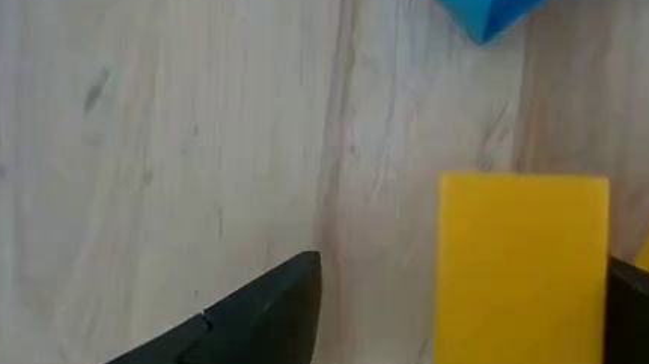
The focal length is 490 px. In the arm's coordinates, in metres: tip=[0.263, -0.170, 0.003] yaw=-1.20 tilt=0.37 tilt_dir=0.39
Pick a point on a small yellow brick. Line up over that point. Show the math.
Small yellow brick: pixel (524, 280)
Where the gripper would land: (443, 266)
Offset right in the picture ≈ 0.014 m
Offset up in the picture ≈ 0.000 m
Picture right, in the arm's axes = (cos(yaw), sin(yaw)) = (cos(-1.20), sin(-1.20)) = (0.362, -0.932)
Picture up, in the arm's axes = (-sin(yaw), cos(yaw)) = (0.932, 0.362)
Move = offset right * picture right + offset up * picture up = 0.014 * (0.362, -0.932) + 0.000 * (0.932, 0.362) = (0.005, -0.013) m
New position = tip + move = (0.263, -0.170) + (0.005, -0.013) = (0.268, -0.183) m
Distance to move = sqrt(0.005^2 + (-0.013)^2) = 0.014 m
Lined up to begin with (within 0.02 m)? 0.014 < 0.02, so yes
